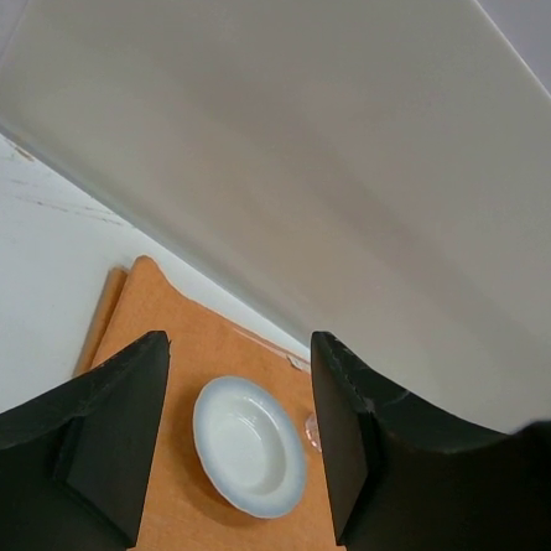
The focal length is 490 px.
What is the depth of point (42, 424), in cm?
7.7
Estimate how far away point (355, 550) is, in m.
0.090
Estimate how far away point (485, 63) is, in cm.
60.9
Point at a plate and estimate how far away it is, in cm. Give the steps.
Location: (248, 443)
Opposite edges: (215, 379), (283, 516)
Apparent size = sqrt((283 - 215)^2 + (516 - 379)^2) = 153 px
Actual size ≈ 17.9 cm
Depth = focal length * actual size / apparent size = 490 * 17.9 / 153 = 57.3 cm
